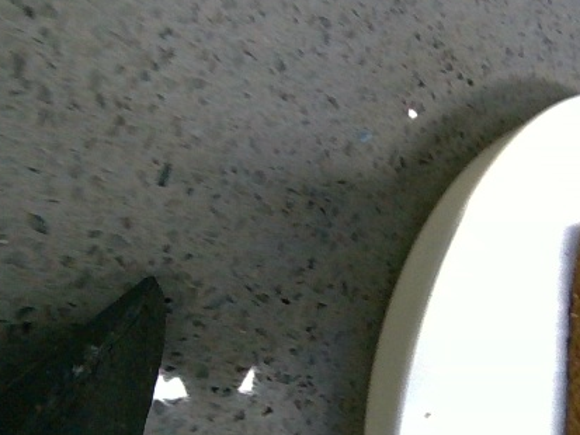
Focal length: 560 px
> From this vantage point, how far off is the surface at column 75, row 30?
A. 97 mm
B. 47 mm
A. 97 mm
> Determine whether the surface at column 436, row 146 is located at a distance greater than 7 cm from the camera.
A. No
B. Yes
B. Yes
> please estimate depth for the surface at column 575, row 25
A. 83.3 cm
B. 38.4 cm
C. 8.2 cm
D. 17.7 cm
D. 17.7 cm
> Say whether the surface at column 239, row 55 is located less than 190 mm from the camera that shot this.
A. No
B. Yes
B. Yes
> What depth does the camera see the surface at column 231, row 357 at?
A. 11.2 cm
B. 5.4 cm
A. 11.2 cm
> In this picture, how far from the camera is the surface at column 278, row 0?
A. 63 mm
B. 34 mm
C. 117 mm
C. 117 mm
